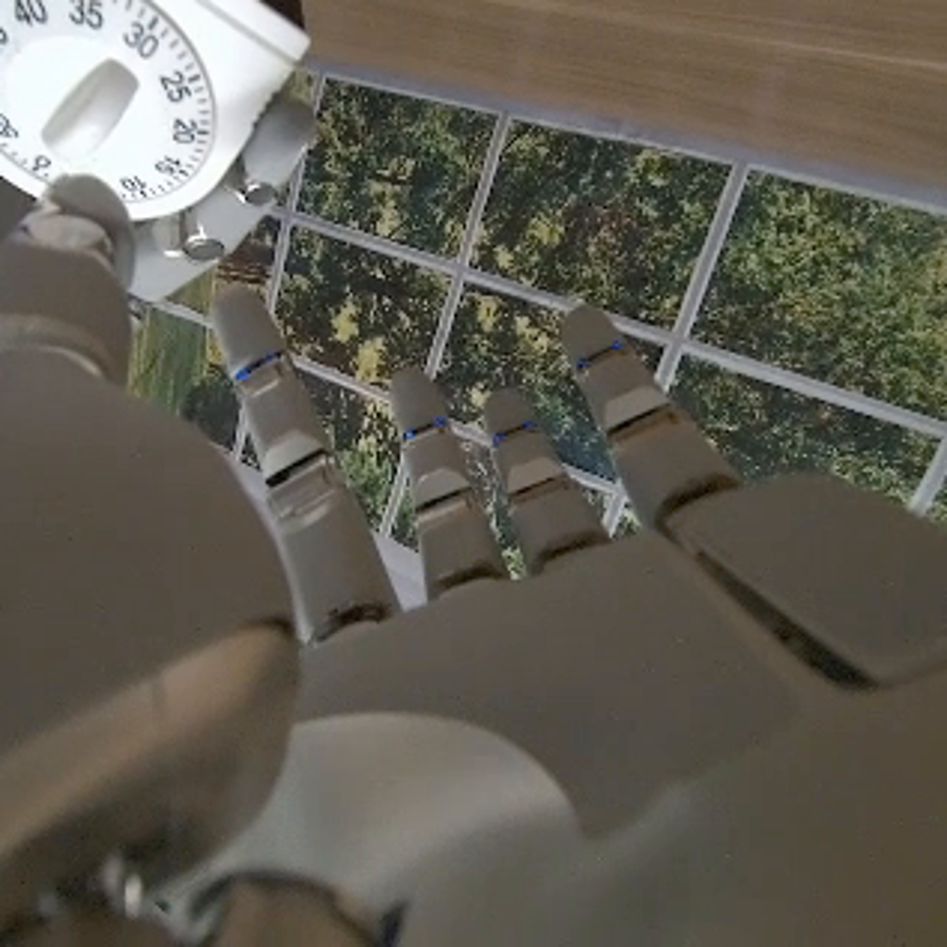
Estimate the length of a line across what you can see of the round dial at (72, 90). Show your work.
Physical size: about 5.6 cm
Opposite edges: (5, 158), (153, 10)
Size in the image = sqrt((153 - 5)^2 + (158 - 10)^2) = 209 px
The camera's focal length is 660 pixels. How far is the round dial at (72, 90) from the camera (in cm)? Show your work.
Distance = focal length * physical size / size in the image = 660 * 5.6 / 209 = 17.7 cm
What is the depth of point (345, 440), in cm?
69.7
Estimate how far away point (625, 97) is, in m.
0.501
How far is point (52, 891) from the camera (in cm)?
4.6
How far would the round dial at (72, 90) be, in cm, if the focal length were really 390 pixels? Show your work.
Distance = focal length * physical size / size in the image = 390 * 5.6 / 209 = 10.4 cm
